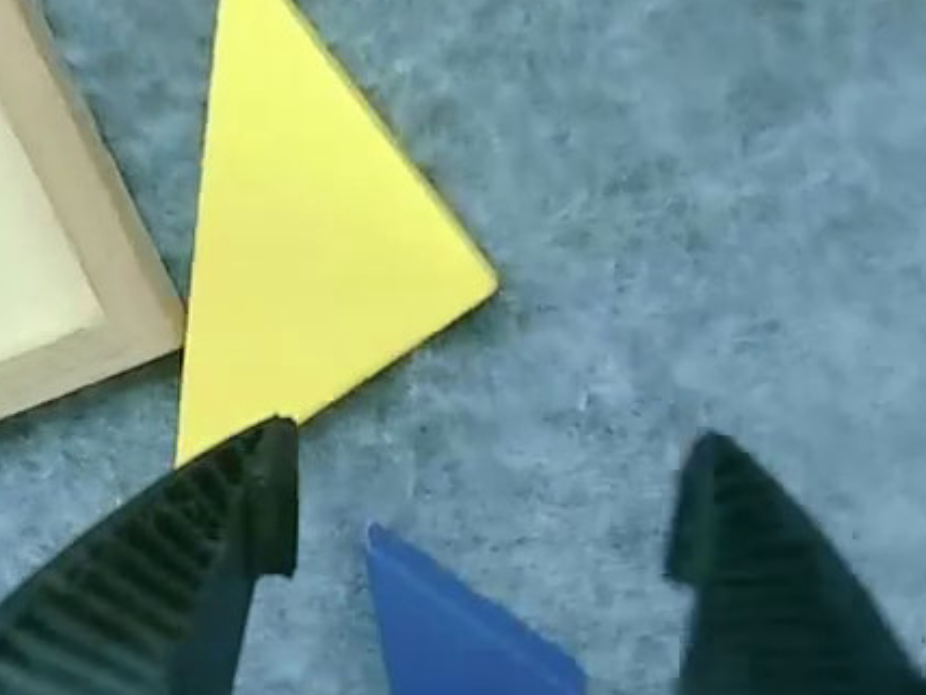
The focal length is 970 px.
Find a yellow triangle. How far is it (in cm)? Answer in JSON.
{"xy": [336, 260], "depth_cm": 15.5}
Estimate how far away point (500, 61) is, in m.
0.153
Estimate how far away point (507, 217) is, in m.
0.158
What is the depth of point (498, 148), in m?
0.156
